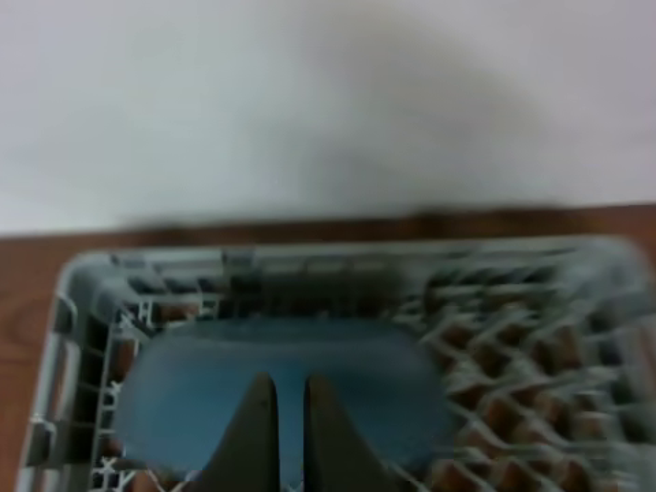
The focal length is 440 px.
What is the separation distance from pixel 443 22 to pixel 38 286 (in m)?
0.456

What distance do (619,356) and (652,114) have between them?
0.671 feet

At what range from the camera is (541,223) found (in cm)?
50.8

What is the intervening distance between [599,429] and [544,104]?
278mm

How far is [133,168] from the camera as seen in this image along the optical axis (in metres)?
0.381

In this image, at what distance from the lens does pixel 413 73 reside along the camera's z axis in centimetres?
31.5

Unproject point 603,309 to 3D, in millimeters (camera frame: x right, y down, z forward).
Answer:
(245, 57, 413)

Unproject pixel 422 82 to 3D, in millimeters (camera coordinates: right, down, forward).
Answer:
(68, -118, 324)

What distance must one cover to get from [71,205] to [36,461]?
236mm

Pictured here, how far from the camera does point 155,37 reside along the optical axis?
0.266 m

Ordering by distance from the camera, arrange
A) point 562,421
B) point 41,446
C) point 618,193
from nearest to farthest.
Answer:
point 41,446 → point 562,421 → point 618,193

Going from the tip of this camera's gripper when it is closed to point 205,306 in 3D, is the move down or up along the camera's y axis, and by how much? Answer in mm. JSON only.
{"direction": "down", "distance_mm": 26}

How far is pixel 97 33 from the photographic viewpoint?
0.258 m

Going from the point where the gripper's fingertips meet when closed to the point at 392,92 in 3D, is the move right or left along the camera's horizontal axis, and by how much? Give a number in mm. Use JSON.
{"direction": "right", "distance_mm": 54}

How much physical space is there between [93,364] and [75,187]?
164mm

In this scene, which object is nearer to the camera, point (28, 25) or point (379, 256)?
point (28, 25)

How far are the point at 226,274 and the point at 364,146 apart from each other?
164 millimetres

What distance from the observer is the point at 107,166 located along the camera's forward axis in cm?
37.3

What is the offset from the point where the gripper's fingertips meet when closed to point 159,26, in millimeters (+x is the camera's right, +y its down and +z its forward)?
(-95, -167, 165)

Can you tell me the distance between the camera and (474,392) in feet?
1.362

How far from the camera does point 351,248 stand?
0.384m

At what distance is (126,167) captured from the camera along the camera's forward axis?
0.378m

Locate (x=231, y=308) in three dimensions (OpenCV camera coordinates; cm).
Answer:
(-9.7, 6.2, 43.8)

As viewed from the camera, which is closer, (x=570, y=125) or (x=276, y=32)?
(x=276, y=32)

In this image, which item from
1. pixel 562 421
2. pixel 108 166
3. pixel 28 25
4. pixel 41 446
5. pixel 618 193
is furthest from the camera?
pixel 618 193

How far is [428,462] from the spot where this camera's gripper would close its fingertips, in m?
0.337
